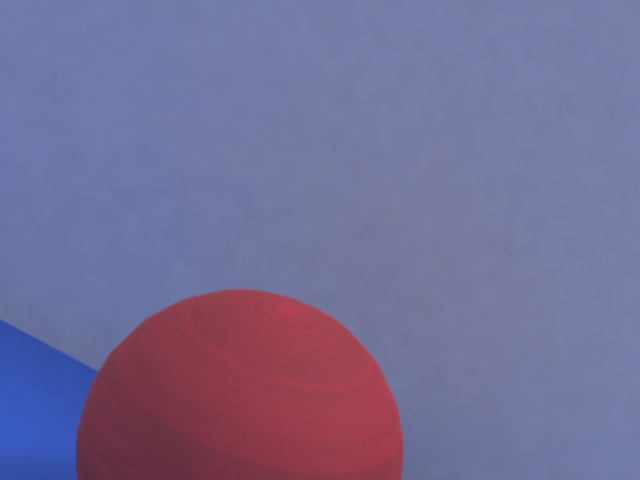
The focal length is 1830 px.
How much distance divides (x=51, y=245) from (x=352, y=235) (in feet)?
0.28

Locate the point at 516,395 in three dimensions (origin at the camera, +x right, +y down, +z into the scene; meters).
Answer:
(0.045, 0.036, 0.421)

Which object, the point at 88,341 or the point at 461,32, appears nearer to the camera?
the point at 461,32

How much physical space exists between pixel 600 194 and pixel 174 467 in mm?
117

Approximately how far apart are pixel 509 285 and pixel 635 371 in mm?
34

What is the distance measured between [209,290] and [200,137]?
38 mm

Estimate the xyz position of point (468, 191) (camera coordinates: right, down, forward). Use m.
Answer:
(0.034, -0.011, 0.416)

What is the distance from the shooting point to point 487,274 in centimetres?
41.8

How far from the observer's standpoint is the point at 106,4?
44.6 centimetres

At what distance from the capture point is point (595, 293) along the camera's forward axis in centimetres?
40.8

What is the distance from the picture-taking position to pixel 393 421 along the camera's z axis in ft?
1.22

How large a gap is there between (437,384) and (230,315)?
0.08 meters

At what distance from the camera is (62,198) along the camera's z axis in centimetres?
46.3

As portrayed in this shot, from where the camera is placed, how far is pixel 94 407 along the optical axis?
36.6cm

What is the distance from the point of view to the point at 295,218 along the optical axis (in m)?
0.44

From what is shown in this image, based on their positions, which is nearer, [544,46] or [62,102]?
[544,46]

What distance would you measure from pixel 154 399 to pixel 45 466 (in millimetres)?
75

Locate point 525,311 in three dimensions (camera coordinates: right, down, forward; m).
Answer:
(0.047, 0.016, 0.416)

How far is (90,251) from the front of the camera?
0.46 m

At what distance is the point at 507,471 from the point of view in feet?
1.40
